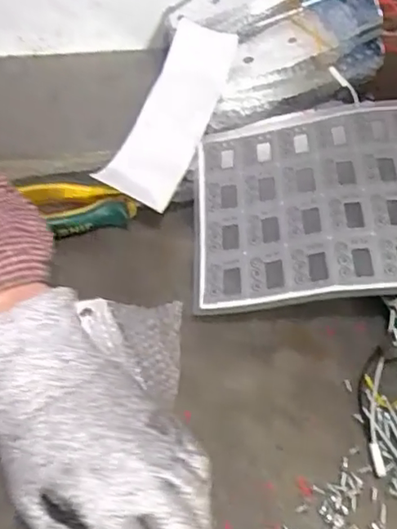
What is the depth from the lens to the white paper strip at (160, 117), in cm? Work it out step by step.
Edges: (217, 32), (127, 195)
Physical span across the line of sight: about 17.6 cm
Span in the image = sqrt((217 - 127)^2 + (195 - 32)^2) = 186 px
Focal length: about 590 px
Distance from the camera = focal length * physical span / span in the image = 590 * 17.6 / 186 = 55.8 cm
